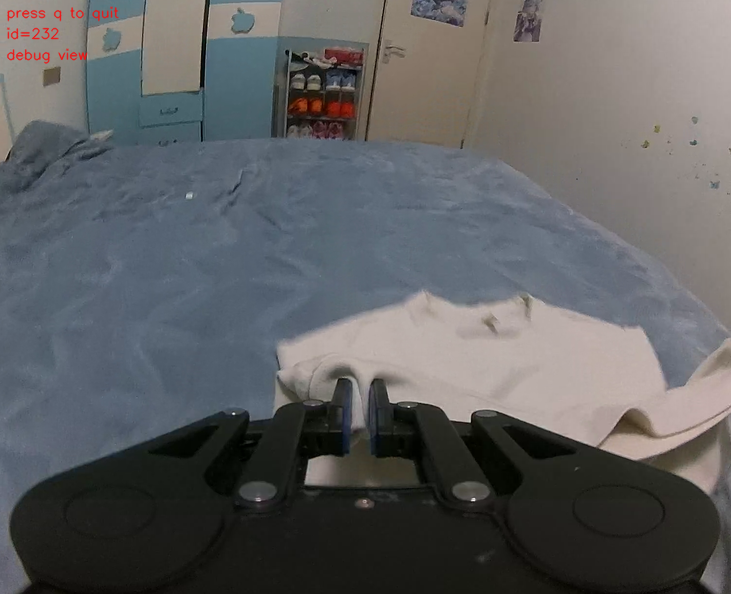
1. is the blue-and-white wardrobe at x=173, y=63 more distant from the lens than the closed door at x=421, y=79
no
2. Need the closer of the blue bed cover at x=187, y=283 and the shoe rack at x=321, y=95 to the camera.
the blue bed cover
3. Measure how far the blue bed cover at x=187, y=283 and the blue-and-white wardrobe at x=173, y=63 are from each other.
1.8 metres
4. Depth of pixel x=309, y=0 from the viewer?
1.8 metres
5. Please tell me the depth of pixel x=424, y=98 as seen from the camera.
2.3 metres
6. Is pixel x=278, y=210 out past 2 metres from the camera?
no
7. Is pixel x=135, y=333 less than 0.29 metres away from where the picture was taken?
no
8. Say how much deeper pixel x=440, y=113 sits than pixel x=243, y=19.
0.9 metres
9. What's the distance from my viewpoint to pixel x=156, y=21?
1.3 metres
